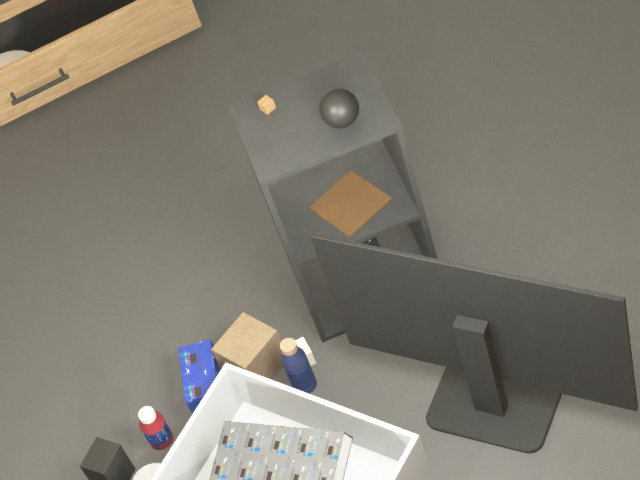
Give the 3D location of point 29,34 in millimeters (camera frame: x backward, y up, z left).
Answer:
(-3655, 473, 669)

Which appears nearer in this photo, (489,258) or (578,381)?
(578,381)

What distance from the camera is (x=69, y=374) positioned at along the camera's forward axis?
3098 mm

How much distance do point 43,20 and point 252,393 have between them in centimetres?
119.0

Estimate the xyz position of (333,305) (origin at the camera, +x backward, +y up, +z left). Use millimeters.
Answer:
(-3046, -126, -26)

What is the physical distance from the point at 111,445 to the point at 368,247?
0.64 m

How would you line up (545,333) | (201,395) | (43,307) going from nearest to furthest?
(545,333) → (201,395) → (43,307)

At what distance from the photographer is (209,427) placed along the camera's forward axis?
9.450 ft

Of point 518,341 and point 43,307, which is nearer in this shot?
point 518,341

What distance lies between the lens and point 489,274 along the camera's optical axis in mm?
2506

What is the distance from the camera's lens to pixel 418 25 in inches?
136.27

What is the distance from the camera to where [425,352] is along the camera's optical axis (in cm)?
279.6

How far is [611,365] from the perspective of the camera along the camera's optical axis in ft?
8.48

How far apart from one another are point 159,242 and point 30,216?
1.036ft

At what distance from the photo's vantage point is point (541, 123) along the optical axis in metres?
3.22

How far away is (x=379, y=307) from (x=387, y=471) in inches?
12.04

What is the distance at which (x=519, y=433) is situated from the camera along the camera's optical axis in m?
2.79
